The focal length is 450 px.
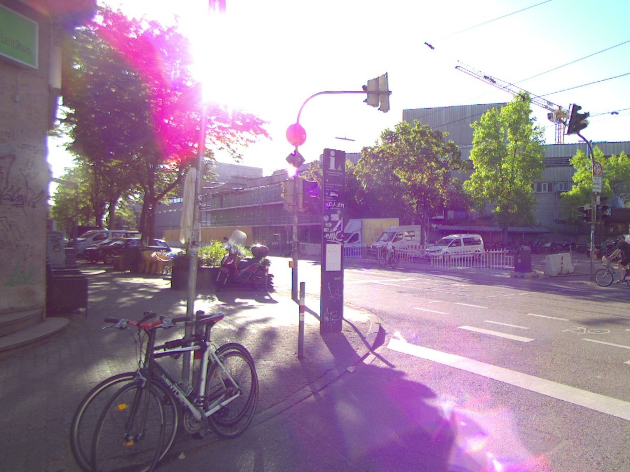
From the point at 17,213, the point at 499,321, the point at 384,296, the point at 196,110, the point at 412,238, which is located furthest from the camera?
the point at 412,238

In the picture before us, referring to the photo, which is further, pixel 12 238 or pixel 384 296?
pixel 384 296

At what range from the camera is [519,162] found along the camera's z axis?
43.1 meters

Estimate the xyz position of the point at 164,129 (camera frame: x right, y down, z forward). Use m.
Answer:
(-6.59, -4.52, 20.40)

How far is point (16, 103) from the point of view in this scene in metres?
6.23

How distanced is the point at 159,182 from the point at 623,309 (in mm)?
20790

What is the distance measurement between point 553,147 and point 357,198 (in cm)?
4020

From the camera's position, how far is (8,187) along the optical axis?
6190 millimetres

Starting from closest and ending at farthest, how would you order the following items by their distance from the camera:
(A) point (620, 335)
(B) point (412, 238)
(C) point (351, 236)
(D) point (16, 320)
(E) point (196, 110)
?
(E) point (196, 110)
(D) point (16, 320)
(A) point (620, 335)
(B) point (412, 238)
(C) point (351, 236)

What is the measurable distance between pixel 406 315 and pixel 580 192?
4521 centimetres

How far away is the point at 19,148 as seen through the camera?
6319 mm

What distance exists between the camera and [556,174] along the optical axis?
214 ft

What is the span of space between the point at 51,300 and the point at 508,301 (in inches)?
376

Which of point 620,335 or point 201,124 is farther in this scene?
point 620,335

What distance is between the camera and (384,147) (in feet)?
108

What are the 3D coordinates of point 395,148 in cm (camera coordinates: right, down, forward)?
(614, -643, 3361)

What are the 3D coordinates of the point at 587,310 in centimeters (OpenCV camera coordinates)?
(599, 157, 935)

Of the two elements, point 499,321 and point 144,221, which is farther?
point 144,221

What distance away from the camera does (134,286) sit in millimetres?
11720

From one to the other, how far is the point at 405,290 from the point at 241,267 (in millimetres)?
4819

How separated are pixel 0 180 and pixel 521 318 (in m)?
8.57

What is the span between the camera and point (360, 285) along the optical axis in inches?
576

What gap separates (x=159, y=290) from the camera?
11242 mm
